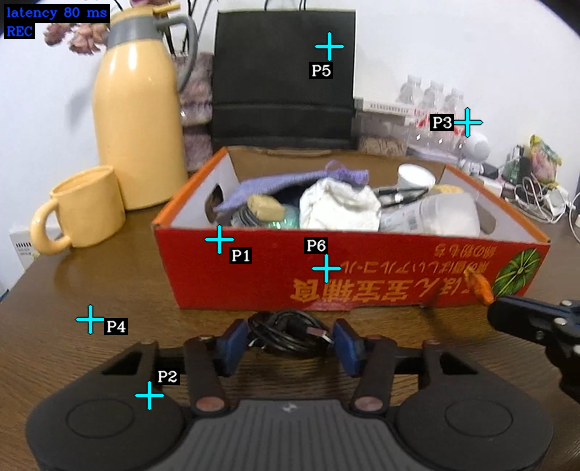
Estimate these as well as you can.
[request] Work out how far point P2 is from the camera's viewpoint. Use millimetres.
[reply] 58
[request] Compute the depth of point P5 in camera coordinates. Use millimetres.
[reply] 356
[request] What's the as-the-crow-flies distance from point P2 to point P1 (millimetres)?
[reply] 108
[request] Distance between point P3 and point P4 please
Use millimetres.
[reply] 772
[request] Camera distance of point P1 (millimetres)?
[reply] 154
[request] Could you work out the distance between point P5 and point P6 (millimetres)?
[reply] 428
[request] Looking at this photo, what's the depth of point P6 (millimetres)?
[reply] 168
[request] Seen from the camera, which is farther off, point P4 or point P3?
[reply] point P3
